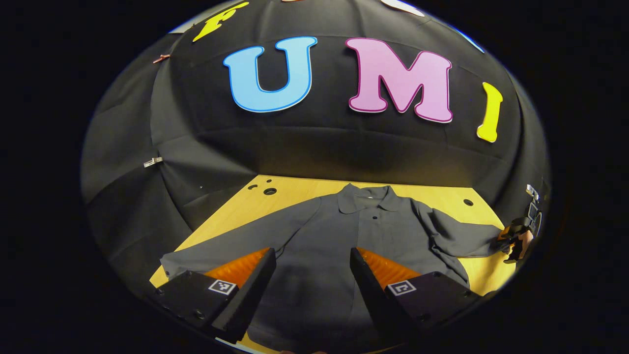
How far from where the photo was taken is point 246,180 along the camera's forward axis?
72.9 cm

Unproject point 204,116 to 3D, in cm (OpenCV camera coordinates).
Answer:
(-47.5, -31.7, 50.8)

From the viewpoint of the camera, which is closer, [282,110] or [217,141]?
[282,110]

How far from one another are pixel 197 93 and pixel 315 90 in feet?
1.697

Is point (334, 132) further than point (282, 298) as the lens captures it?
Yes

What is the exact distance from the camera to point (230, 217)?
456mm

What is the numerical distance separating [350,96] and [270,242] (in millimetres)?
501

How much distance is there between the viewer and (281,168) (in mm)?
654

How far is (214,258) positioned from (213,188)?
50.1cm

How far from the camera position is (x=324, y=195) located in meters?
0.522

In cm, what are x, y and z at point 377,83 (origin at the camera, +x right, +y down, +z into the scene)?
(17.9, -31.3, 34.0)

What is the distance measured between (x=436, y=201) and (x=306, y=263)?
1.661 ft

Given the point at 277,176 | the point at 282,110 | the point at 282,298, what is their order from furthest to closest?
the point at 277,176 → the point at 282,110 → the point at 282,298

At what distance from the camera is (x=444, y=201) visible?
17.49 inches

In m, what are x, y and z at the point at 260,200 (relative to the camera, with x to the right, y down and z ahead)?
(-0.192, 0.080, 0.533)

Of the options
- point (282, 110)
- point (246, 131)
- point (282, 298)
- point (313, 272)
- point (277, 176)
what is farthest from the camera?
point (277, 176)

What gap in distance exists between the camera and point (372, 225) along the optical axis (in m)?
0.393

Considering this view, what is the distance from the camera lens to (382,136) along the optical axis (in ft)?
1.488

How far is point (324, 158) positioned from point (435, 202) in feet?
1.528

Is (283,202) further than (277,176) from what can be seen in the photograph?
No

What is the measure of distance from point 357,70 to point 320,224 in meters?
0.506

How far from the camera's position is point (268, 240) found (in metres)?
0.357

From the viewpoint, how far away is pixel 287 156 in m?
0.596
